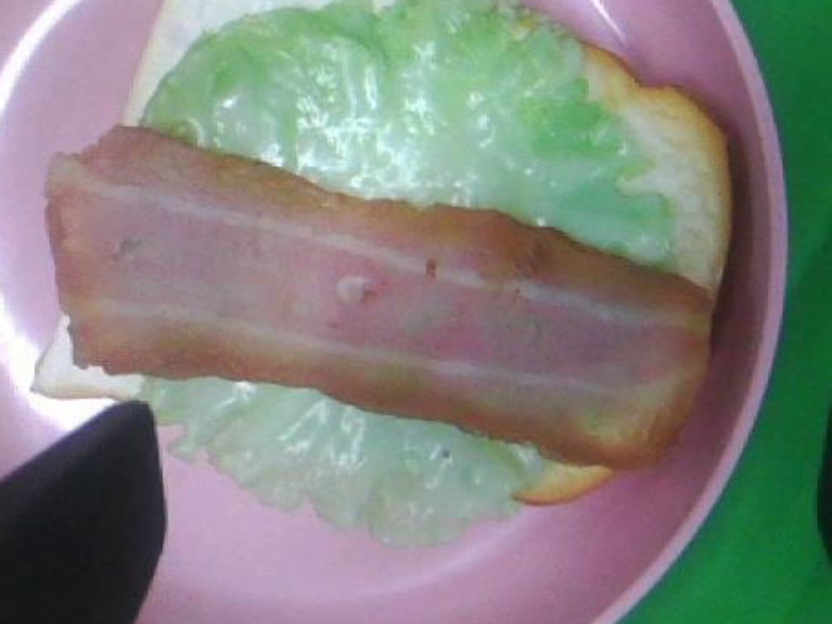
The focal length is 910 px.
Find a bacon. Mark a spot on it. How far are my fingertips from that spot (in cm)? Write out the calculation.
Where the fingertips would meet: pixel (482, 460), depth ≈ 12.0 cm
Bacon: pixel (207, 264), depth ≈ 18.1 cm
Ahead = object depth - fingertip depth = 18.1 - 12.0 = 6.1 cm
Right of the fingertips ≈ -5.4 cm
Down from the fingertips ≈ -2.3 cm
Straight-line distance = √(ahead² + right² + down²) = √(6.1² + (-5.4)² + (-2.3)²) = 8.5 cm
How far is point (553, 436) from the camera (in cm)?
18.5
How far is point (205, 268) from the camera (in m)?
0.181
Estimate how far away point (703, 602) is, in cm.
22.8
